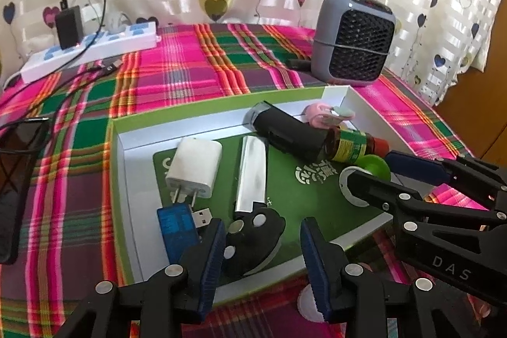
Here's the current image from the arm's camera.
How wide is the white charger at (193, 170) where the fingers would close on it?
1.3 inches

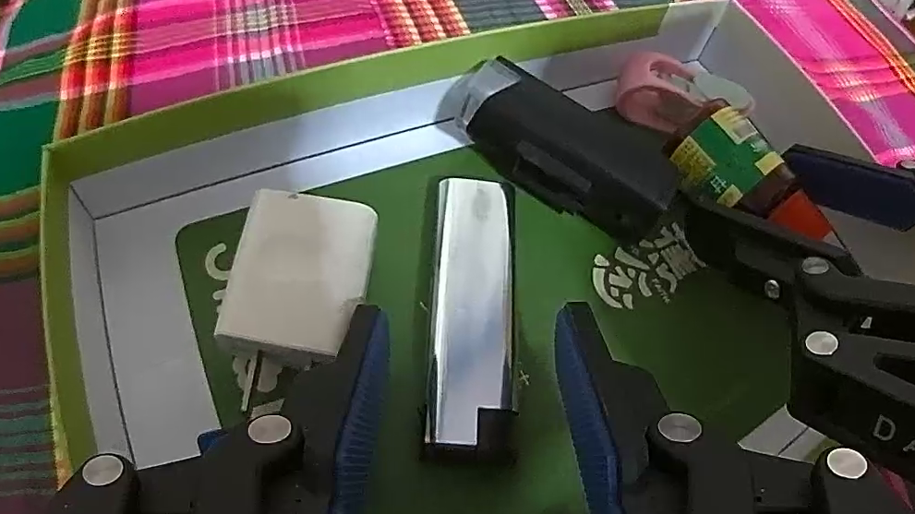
How wide is the silver bar at (470, 373) where the fingers would close on it?
0.8 inches

